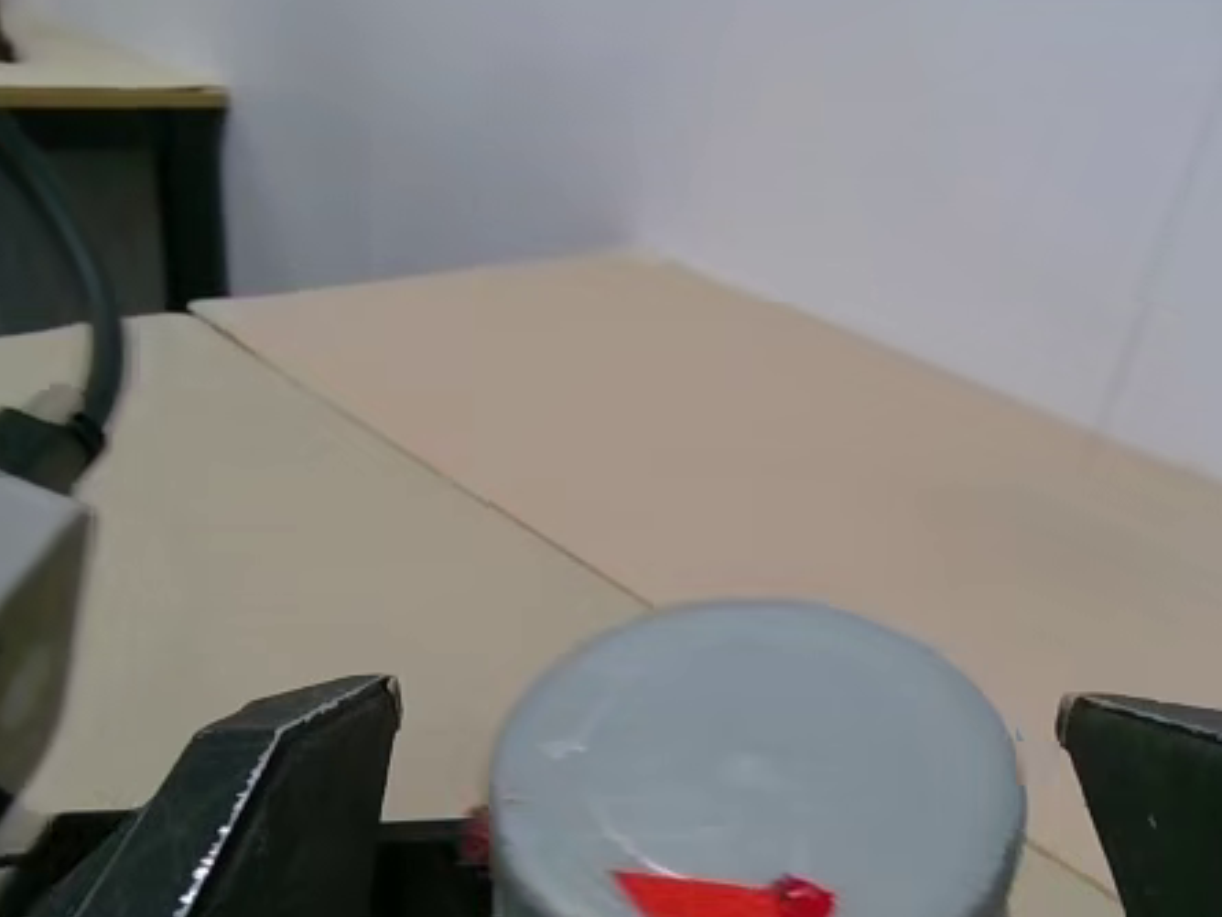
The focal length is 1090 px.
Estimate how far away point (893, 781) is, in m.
0.093
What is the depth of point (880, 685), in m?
0.102
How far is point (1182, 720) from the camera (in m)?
0.085
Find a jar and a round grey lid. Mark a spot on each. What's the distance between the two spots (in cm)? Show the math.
Jar: at (759, 800), depth ≈ 8.9 cm
Round grey lid: at (729, 739), depth ≈ 9.3 cm
Offset in the image plane ≈ 0.5 cm
Depth offset = 9.3 - 8.9 = 0.4 cm
Straight-line distance = √(offset in the image plane² + depth offset²) = √(0.5² + 0.4²) = 0.6 cm
